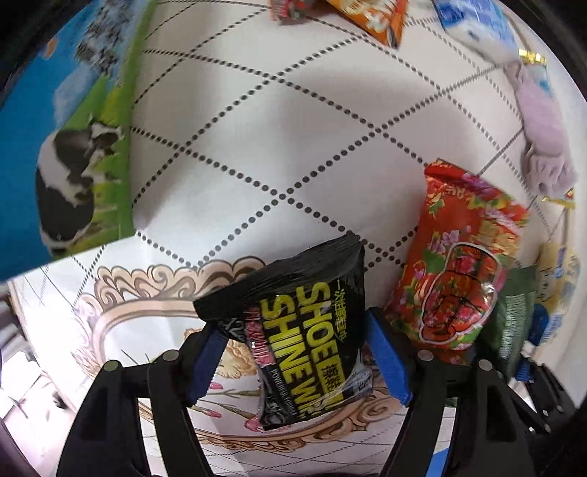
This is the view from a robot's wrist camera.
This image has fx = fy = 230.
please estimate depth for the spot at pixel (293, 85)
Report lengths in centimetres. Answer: 13
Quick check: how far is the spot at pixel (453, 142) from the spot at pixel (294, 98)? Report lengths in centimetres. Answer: 13
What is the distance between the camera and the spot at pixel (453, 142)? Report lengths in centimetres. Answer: 13
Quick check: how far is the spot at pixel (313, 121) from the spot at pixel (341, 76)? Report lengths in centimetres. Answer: 5
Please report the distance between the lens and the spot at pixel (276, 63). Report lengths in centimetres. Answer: 12
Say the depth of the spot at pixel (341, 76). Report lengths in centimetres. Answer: 12
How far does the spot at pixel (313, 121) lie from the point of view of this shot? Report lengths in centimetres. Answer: 13
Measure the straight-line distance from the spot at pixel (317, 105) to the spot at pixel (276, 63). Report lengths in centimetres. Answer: 5
